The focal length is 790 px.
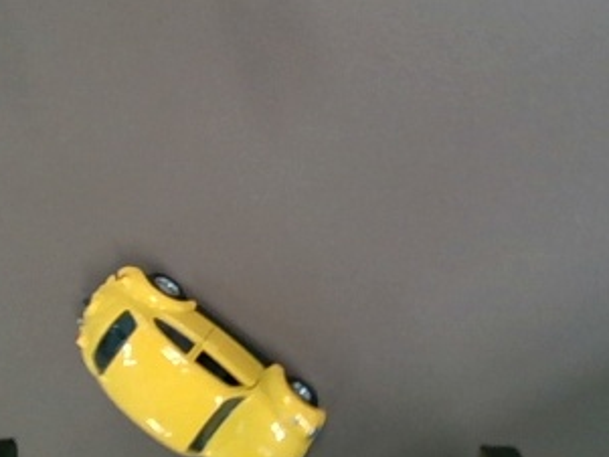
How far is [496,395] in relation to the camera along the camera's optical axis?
31.7cm

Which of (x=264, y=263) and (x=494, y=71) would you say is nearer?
(x=494, y=71)

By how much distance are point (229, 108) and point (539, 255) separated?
13.5 centimetres

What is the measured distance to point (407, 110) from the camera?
0.992 ft

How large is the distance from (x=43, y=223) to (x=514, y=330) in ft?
0.650

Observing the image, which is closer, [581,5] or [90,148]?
[581,5]

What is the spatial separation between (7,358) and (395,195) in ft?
0.596

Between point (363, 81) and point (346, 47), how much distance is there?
0.048 feet

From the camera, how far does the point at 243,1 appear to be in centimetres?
30.3

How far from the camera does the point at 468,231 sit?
0.308 metres

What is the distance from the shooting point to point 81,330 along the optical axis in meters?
0.320

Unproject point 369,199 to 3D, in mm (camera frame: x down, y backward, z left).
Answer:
(-12, -311, -26)

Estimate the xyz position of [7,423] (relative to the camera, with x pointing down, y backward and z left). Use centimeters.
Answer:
(8.5, -34.8, 13.0)

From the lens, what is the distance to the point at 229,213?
1.047 feet

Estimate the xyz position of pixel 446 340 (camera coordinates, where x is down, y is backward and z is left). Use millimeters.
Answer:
(44, -316, -57)

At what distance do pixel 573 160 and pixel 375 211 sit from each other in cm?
7.8

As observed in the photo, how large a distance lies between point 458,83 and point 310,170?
0.219ft

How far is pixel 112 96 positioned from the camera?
0.317m

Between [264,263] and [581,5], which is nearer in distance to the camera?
[581,5]

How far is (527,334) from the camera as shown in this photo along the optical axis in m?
0.311

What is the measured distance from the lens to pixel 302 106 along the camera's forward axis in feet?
1.009
